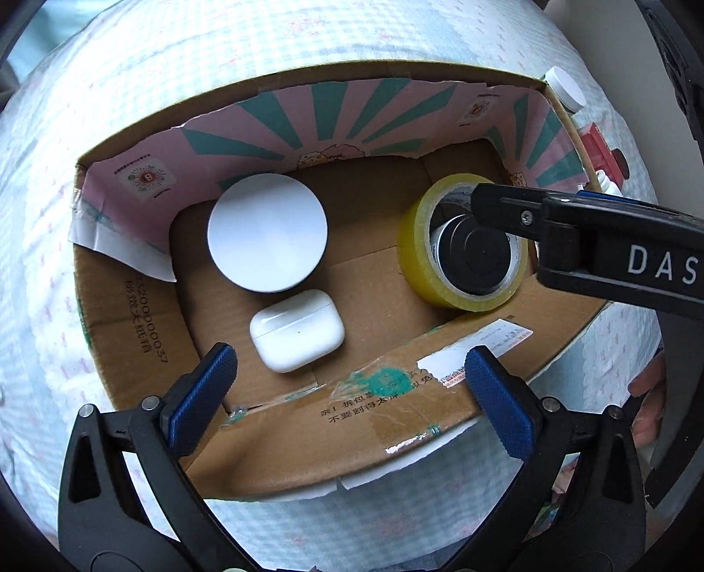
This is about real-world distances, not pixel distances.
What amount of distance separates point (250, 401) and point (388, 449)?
11.9 cm

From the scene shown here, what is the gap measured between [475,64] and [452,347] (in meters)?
0.320

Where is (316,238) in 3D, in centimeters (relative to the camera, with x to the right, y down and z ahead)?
(-2.0, -1.7, 14.9)

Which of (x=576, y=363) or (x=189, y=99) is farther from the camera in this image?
(x=576, y=363)

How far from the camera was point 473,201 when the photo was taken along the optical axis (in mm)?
101

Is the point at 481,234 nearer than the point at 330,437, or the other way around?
the point at 330,437

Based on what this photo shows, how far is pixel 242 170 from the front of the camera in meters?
0.154

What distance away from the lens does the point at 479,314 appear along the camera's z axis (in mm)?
177

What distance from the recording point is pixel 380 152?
18.7 cm

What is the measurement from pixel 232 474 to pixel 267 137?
17.3 cm

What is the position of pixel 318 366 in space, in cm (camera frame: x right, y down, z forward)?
(-2.4, 6.8, 18.1)

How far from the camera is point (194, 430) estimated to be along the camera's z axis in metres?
0.067

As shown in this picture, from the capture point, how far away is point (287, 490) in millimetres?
82

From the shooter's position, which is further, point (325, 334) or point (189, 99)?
point (325, 334)

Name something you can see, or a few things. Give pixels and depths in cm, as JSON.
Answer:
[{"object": "black-lidded jar", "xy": [478, 255], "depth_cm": 16.2}, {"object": "white earbud case", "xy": [297, 337], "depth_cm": 15.9}, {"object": "cardboard box", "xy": [396, 423], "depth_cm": 10.5}, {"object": "white-lidded jar", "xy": [267, 232], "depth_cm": 14.3}, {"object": "yellow tape roll", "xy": [418, 260], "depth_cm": 16.3}]

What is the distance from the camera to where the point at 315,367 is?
0.180m

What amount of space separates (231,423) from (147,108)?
11.17 inches

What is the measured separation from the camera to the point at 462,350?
5.58 inches
